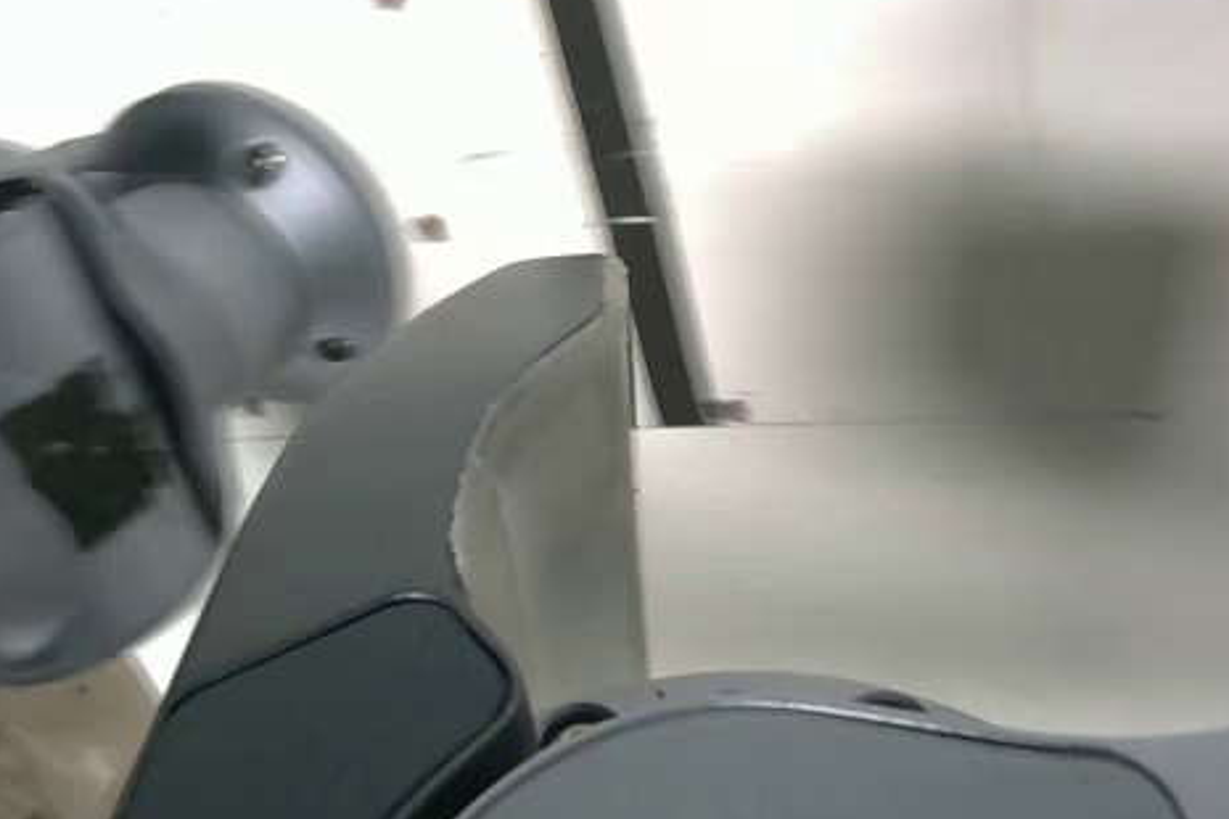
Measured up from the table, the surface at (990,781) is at 0.212 meters.
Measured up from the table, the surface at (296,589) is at 0.204 meters.
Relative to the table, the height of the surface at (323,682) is 0.211 meters.
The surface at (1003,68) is 0.000 meters above the table.
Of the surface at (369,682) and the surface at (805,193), the surface at (805,193) is lower.
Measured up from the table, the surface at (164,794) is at 0.221 meters.
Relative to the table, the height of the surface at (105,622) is 0.123 meters.
